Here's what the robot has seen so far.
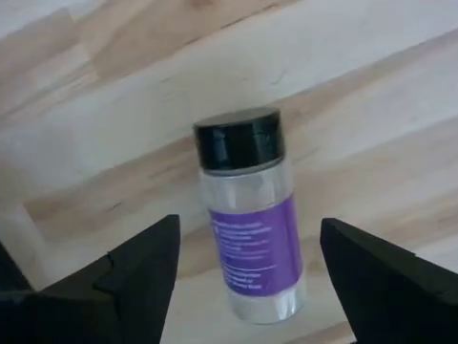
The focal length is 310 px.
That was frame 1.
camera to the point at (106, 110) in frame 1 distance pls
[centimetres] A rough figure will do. 18
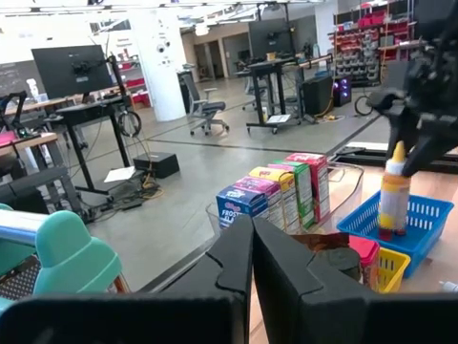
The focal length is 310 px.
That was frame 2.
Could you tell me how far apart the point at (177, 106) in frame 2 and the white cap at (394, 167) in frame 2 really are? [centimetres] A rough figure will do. 435
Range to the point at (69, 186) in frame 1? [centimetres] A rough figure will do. 19
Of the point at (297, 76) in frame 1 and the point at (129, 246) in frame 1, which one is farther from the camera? point at (297, 76) in frame 1
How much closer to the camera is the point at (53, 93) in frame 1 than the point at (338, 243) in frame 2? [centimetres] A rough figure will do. 16
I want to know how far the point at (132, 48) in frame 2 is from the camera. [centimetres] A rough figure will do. 429
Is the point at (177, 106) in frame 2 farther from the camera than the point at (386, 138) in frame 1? yes
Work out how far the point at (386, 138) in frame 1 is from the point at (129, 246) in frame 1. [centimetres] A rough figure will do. 16
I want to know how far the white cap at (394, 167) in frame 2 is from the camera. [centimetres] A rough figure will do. 40
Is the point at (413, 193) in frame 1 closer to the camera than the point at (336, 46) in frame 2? yes
